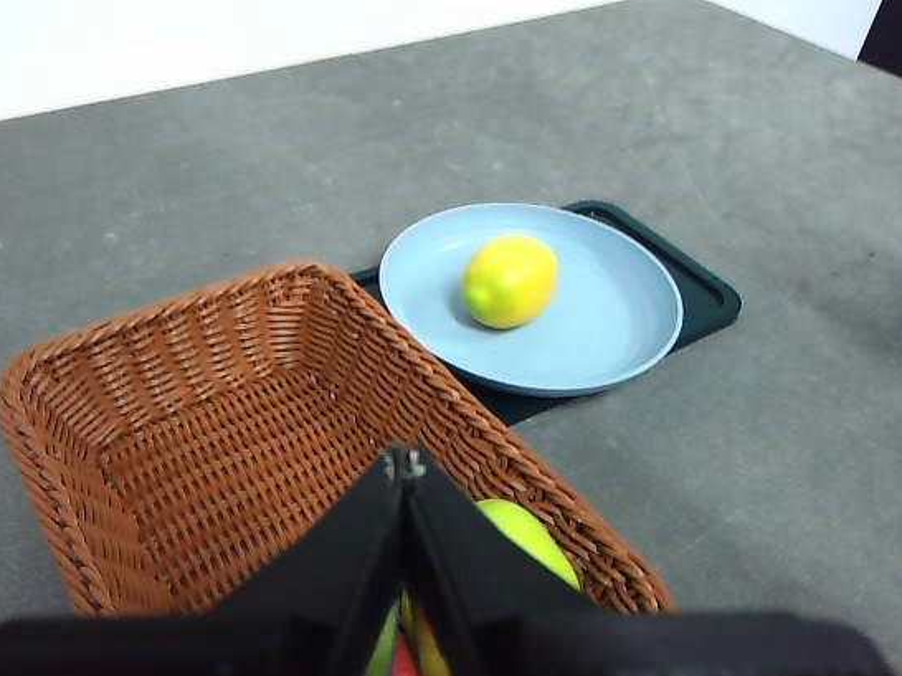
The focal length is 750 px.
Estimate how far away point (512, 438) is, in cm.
35.7
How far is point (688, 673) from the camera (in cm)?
5.2
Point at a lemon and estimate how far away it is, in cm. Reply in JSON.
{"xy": [511, 276], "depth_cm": 47.1}
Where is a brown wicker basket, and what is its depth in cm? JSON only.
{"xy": [184, 432], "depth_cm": 40.9}
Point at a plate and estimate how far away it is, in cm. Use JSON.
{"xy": [610, 324], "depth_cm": 51.1}
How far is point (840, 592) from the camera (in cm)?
37.5
